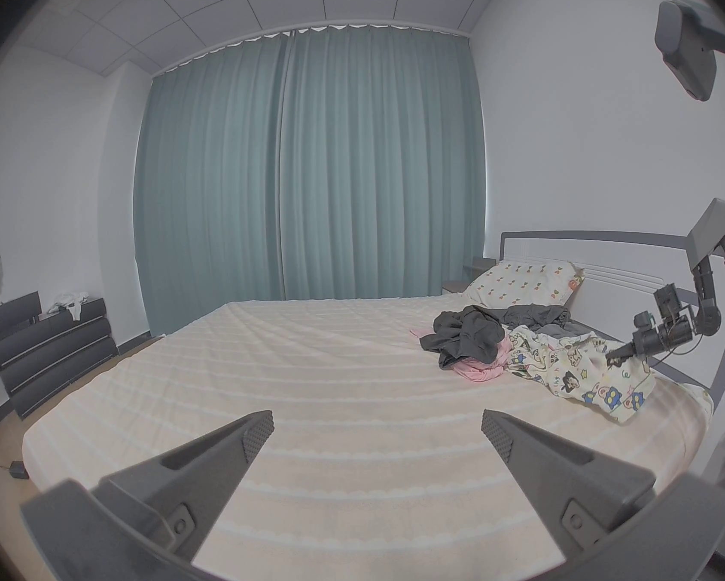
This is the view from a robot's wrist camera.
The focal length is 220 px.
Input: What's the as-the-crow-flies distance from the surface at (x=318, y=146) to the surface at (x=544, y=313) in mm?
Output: 1814 mm
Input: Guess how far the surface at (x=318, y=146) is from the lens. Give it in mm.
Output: 1539 mm
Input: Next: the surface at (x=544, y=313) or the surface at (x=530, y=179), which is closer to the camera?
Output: The surface at (x=544, y=313)
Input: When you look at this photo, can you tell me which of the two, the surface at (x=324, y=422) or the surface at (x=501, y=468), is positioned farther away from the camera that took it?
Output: The surface at (x=324, y=422)
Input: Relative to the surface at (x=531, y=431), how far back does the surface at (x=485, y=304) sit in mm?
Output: 1073 mm
